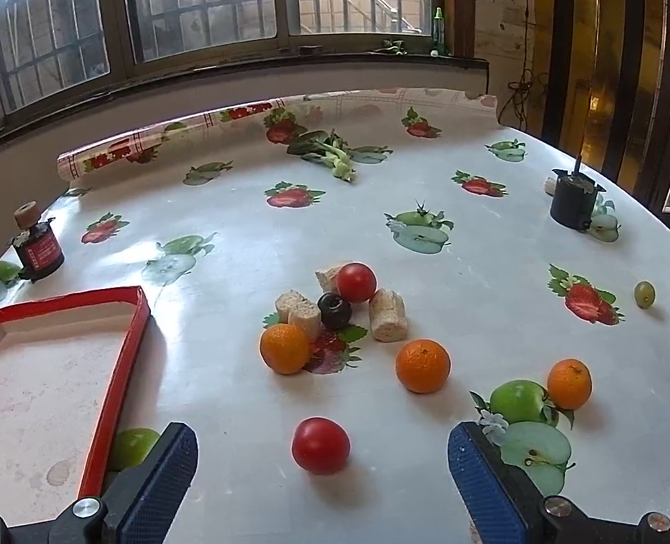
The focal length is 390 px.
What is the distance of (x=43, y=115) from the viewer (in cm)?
120.8

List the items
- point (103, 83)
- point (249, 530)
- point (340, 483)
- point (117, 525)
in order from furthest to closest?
point (103, 83), point (340, 483), point (249, 530), point (117, 525)

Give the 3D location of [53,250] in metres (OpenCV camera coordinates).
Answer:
(-0.352, -0.040, 0.399)

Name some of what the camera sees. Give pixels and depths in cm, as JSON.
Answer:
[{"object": "small green fruit", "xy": [645, 293], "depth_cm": 30.3}, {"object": "red-rimmed tray", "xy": [124, 351], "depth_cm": 24.7}, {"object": "red fruit", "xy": [321, 444], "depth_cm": 19.3}, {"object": "dark fruit", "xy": [335, 308], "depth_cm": 28.9}]

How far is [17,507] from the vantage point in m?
0.160

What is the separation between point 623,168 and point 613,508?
5.401ft

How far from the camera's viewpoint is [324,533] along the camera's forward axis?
0.173 meters

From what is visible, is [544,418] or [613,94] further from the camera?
[613,94]

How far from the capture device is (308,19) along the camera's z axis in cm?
133.9

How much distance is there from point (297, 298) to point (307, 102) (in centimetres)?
48.8

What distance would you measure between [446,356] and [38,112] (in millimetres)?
1816

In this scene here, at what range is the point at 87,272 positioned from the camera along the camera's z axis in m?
0.391

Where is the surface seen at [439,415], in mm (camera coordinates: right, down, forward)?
(69, 91, 234)

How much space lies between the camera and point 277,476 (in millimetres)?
202

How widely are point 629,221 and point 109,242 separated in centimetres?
68.3

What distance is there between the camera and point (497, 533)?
7.0 centimetres

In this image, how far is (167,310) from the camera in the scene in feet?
1.075

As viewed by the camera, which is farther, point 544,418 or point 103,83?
point 103,83
